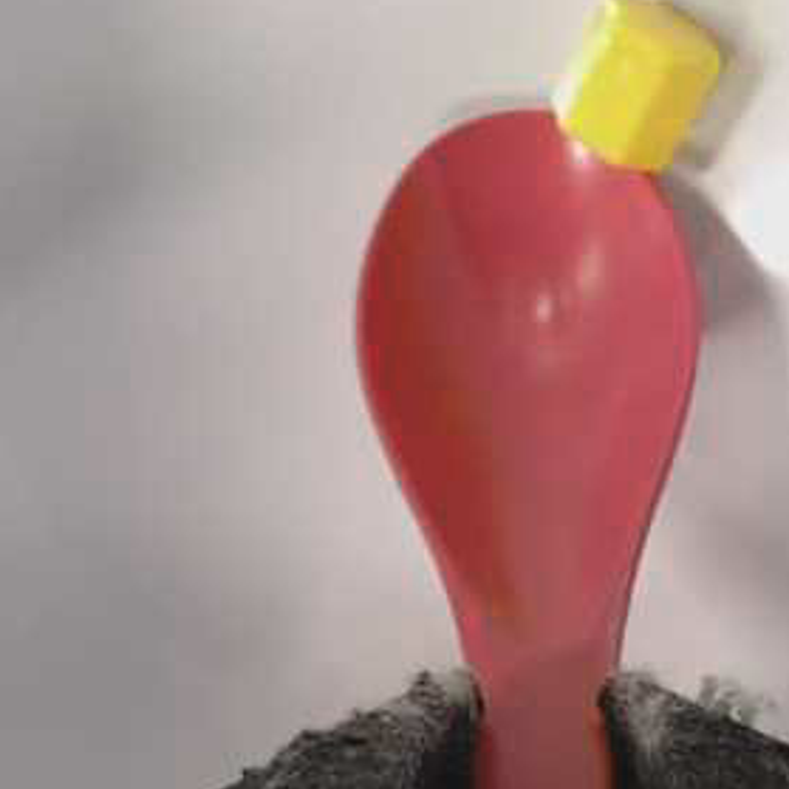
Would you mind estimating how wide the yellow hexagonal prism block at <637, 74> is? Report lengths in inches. 0.6 in
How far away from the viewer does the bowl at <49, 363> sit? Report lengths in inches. 8.4 in from the camera.
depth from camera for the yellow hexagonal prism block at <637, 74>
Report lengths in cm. Close to 19.4 cm.
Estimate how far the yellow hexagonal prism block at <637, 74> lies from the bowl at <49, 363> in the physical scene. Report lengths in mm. 75 mm
